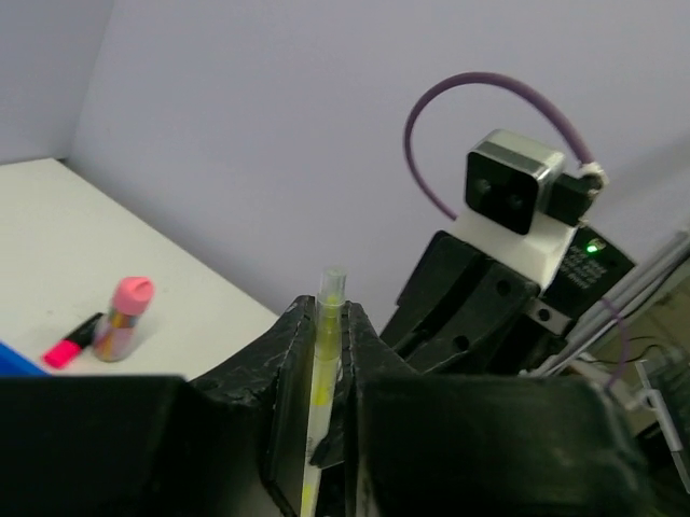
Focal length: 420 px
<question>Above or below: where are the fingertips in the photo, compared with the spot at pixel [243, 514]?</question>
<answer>above</answer>
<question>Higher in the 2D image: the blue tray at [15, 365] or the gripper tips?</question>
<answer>the gripper tips</answer>
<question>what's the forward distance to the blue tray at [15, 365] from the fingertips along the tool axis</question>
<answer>3.8 inches</answer>
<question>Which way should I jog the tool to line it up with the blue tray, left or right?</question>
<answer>left</answer>
